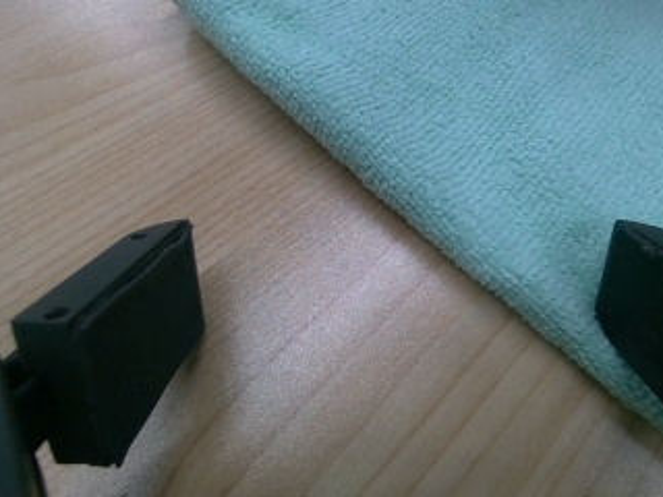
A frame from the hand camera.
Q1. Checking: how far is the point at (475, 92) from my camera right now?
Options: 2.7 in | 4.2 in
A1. 4.2 in

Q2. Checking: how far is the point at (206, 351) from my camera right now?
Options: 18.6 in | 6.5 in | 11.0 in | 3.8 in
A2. 3.8 in

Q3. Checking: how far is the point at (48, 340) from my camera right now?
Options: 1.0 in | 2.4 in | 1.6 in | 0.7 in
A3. 2.4 in

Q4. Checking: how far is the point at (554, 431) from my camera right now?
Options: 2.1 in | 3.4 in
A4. 3.4 in

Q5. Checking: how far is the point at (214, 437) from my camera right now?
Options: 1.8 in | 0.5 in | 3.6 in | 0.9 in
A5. 3.6 in

